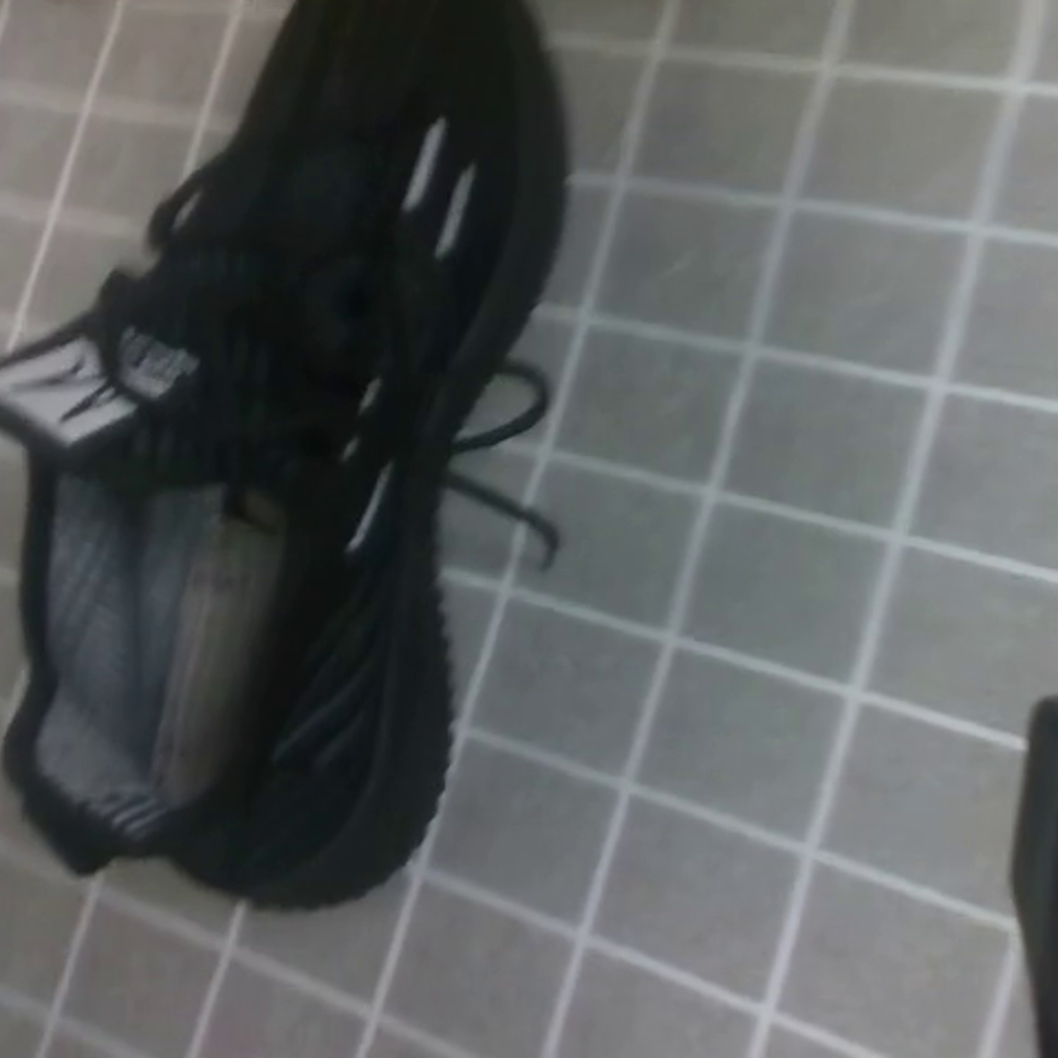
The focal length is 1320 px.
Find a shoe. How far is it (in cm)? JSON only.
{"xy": [281, 466], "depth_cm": 33.5}
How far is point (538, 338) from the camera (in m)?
0.37
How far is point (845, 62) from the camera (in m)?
0.35
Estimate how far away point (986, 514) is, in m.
0.32
